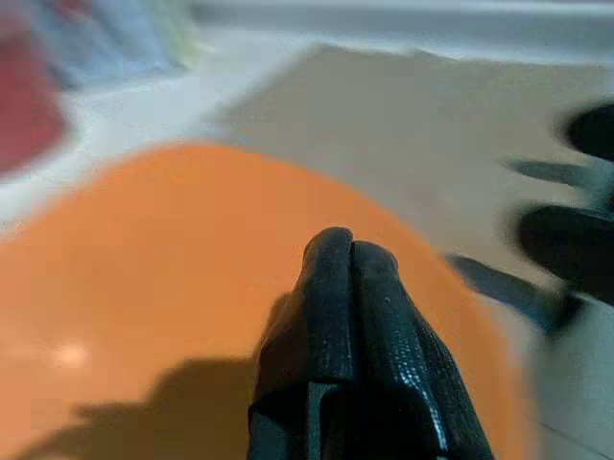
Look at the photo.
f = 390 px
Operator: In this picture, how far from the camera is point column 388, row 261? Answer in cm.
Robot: 8.2cm
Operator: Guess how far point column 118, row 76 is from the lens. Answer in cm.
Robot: 36.0cm
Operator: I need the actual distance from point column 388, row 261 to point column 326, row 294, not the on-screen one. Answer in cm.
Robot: 1.9cm
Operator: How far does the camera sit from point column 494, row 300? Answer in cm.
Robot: 14.8cm
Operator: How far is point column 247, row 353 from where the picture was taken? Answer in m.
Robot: 0.134m
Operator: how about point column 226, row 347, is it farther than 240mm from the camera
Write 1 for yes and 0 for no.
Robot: 0
